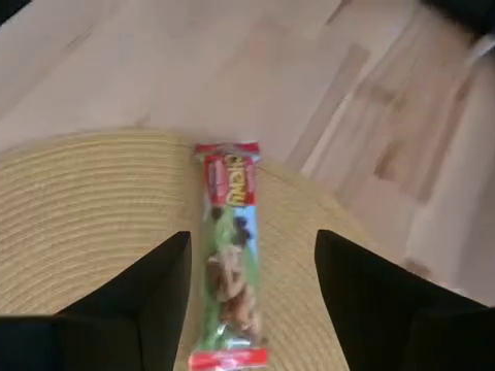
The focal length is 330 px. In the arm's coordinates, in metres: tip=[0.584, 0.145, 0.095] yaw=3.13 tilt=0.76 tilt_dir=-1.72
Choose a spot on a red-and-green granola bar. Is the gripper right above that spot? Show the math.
Red-and-green granola bar: at (229, 270)
Where the gripper would land: (220, 275)
Gap right in the image ≈ 0.005 m
Gap up in the image ≈ 0.003 m
Image right, in the arm's axes = (cos(yaw), sin(yaw)) = (cos(3.13), sin(3.13)) = (-1.000, 0.012)
Image up, in the arm's axes = (-sin(yaw), cos(yaw)) = (-0.012, -1.000)
Move = gap right × image right + gap up × image up = 0.005 × (-1.000, 0.012) + 0.003 × (-0.012, -1.000) = (-0.005, -0.003) m
Goal = tip + move = (0.584, 0.145) + (-0.005, -0.003) = (0.579, 0.142) m
Length of the move = √((-0.005)² + (-0.003)²) = 0.006 m
Lined up (within 0.02 m)? 0.006 < 0.02, so yes
